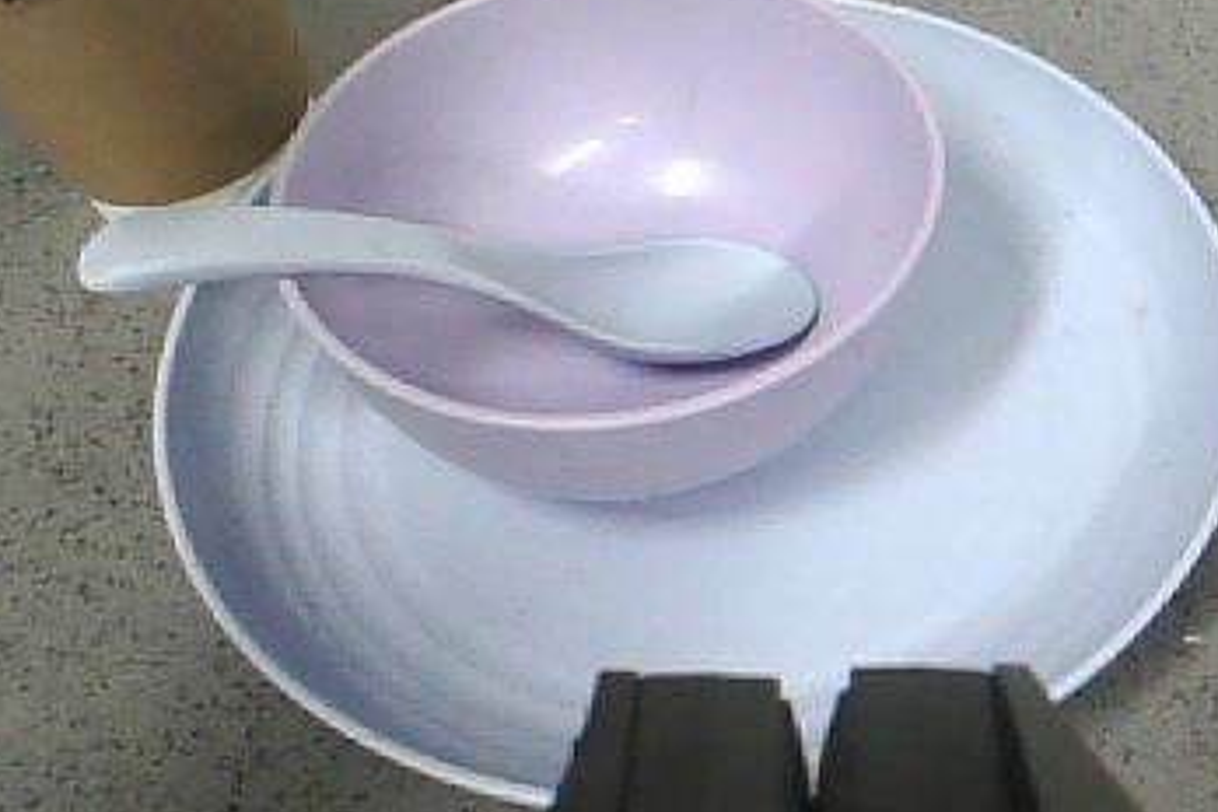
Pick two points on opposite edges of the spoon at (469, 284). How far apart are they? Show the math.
Physical span ≈ 14.8 cm
Opposite edges: (83, 256), (816, 310)
Span in pixels = sqrt((816 - 83)^2 + (310 - 256)^2) = 735 px
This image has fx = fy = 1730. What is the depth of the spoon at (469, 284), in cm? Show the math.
Distance from the camera = focal length * physical span / span in pixels = 1730 * 14.8 / 735 = 34.8 cm
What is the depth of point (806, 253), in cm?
39.1
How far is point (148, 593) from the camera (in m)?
0.352
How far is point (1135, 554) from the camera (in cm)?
33.1
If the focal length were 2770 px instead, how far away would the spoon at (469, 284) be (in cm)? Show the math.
Distance from the camera = focal length * physical span / span in pixels = 2770 * 14.8 / 735 = 55.8 cm
